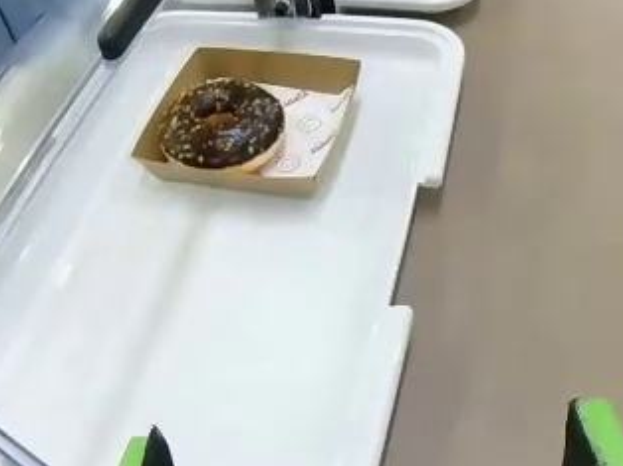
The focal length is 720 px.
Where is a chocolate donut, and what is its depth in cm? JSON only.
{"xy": [223, 123], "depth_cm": 51.6}
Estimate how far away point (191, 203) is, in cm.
50.3
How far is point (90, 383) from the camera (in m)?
0.421
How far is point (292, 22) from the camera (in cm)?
59.6
